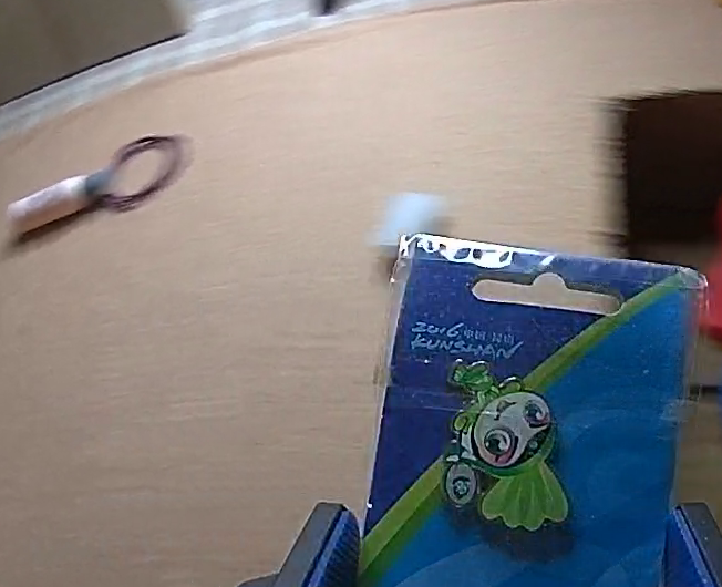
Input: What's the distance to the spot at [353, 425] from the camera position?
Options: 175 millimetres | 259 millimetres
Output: 259 millimetres
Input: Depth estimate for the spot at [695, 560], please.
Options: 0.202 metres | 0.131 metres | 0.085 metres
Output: 0.085 metres
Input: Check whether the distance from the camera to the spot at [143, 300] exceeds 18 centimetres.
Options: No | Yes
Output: Yes
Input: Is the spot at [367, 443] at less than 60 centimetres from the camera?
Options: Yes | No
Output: Yes
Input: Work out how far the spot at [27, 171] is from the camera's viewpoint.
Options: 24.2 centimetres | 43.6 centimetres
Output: 43.6 centimetres
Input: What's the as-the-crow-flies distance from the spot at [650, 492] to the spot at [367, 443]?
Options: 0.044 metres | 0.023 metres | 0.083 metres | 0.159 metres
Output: 0.159 metres
